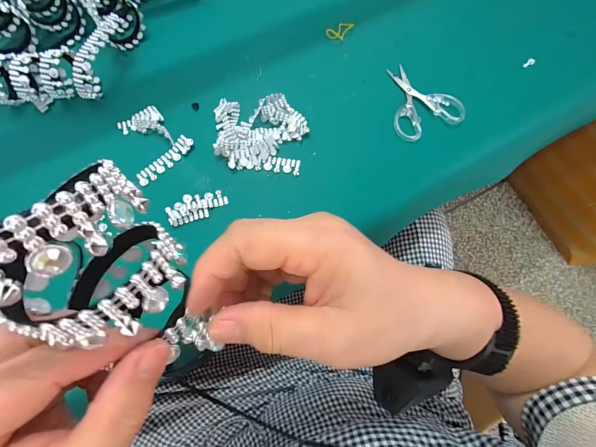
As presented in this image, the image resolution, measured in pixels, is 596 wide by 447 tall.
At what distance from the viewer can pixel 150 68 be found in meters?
0.387

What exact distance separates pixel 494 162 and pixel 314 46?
295 mm

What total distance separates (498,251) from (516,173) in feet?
1.119

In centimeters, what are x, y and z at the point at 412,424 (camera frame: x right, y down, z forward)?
(9.3, 16.4, 22.9)

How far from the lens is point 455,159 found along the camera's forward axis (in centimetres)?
35.7

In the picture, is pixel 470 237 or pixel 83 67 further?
pixel 470 237

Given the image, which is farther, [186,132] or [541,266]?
[541,266]

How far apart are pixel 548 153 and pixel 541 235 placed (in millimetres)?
299

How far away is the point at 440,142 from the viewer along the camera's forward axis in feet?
1.155

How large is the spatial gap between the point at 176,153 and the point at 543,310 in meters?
0.392

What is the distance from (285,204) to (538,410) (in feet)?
0.888

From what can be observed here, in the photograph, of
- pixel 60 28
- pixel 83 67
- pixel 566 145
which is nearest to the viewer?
pixel 83 67

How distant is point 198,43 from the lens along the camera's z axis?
1.314ft

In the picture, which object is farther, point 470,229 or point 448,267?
point 470,229

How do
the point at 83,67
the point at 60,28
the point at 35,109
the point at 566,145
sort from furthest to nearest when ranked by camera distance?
the point at 566,145 → the point at 60,28 → the point at 35,109 → the point at 83,67

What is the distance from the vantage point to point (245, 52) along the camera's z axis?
0.395 metres

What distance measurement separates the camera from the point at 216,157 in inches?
13.40

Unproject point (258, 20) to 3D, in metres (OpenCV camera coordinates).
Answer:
(-0.059, -0.298, 0.412)

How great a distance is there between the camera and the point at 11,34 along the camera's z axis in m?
0.386

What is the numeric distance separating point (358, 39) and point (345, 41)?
21mm

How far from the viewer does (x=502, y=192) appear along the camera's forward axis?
111.9 centimetres

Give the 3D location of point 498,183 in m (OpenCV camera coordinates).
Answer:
(0.810, -0.160, 1.135)

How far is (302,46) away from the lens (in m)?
0.400
